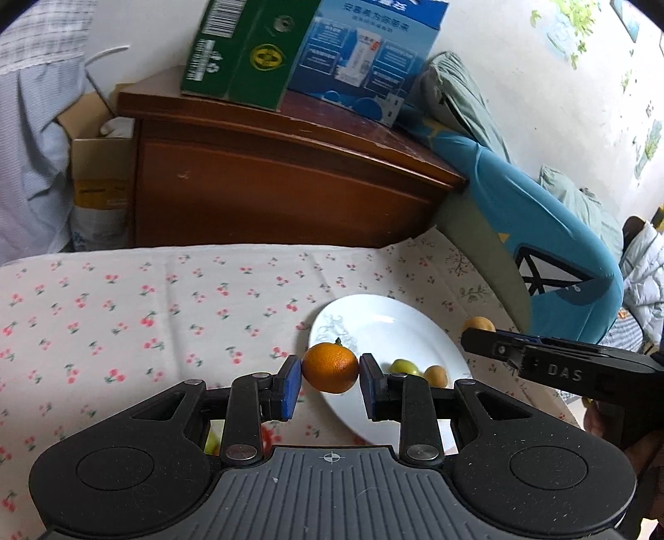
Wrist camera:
Where along the depth axis is the surface at (455, 489), counting from the camera? About 4.8 cm
The surface at (153, 50): how much farther than the surface at (296, 58)? About 20.0 cm
Estimate how far the surface at (296, 58) lies from the surface at (316, 84) in the physical scene. About 29.1 cm
Which one is deeper in the image, the surface at (377, 114) or the surface at (190, 60)? The surface at (377, 114)
Depth order question: does the surface at (316, 84) come after the surface at (174, 288) going away from the camera? Yes
